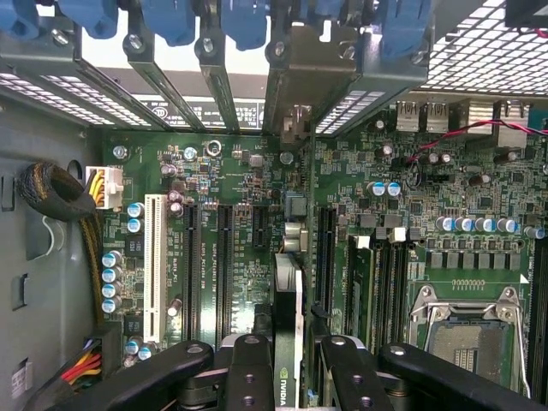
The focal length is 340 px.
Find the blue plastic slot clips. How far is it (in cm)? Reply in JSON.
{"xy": [176, 18], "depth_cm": 8.4}
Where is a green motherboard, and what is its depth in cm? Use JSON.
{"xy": [241, 184], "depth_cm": 20.6}
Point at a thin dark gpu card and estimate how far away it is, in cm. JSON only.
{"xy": [288, 320], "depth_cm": 13.6}
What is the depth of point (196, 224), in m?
0.204
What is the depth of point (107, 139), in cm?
20.0
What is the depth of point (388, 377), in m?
0.094
